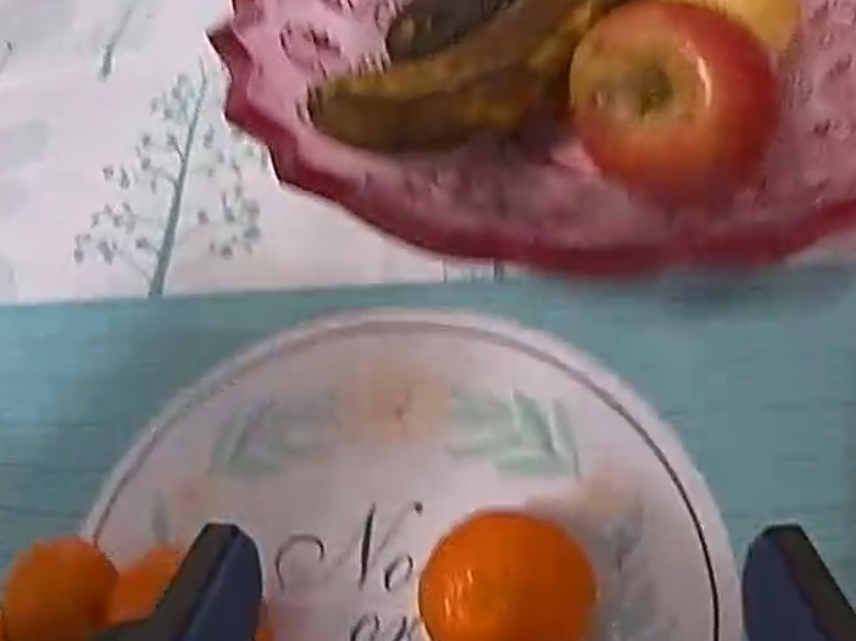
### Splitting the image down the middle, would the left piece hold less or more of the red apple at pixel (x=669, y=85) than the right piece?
less

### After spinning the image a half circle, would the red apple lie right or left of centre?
left

